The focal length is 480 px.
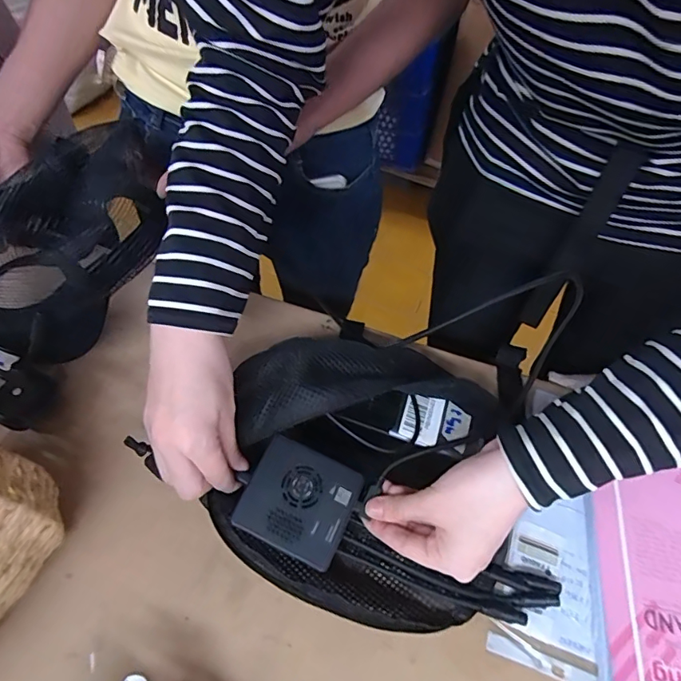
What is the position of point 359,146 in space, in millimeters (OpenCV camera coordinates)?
(21, -218, 545)

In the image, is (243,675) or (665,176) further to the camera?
(665,176)

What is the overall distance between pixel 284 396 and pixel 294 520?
9.0cm

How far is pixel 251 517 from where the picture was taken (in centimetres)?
34.1

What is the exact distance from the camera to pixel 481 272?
559 mm

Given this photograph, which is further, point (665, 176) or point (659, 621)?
point (665, 176)

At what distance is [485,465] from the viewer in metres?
0.32

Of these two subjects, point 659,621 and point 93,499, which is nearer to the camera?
point 659,621

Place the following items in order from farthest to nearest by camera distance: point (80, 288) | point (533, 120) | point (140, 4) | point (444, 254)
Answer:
point (444, 254), point (140, 4), point (533, 120), point (80, 288)

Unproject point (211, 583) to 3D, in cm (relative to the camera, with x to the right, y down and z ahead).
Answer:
(-9.8, 18.4, 36.5)

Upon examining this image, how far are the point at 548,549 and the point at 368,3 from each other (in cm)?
52.3

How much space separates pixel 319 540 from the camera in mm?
338

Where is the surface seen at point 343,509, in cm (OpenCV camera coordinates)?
(0.2, 12.1, 34.7)

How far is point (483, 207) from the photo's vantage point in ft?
1.75

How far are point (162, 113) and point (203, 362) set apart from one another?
0.32 metres

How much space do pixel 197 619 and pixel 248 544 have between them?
0.236 ft

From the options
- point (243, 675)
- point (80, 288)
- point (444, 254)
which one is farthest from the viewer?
point (444, 254)

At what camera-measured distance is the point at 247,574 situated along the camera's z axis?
1.214 feet

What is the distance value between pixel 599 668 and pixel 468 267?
38.7cm

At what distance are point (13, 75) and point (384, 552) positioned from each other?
0.54 metres

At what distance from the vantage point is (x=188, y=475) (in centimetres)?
33.9

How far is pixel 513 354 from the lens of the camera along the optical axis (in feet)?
1.57

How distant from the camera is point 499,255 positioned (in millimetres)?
540
